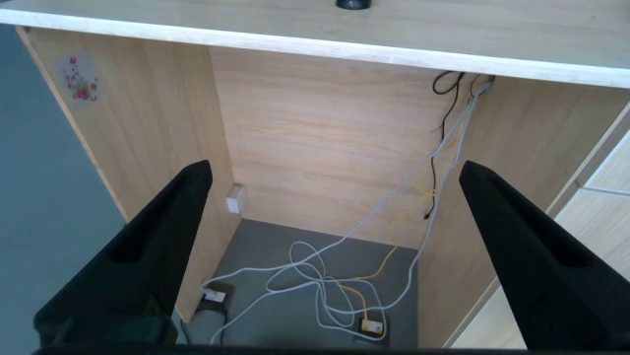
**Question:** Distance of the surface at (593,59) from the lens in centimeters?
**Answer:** 31.1

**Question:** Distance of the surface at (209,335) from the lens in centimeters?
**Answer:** 102.6

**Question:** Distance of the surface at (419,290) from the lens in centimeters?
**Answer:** 107.0

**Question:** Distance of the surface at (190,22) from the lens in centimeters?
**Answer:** 36.1

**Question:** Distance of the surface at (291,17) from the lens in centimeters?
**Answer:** 38.8

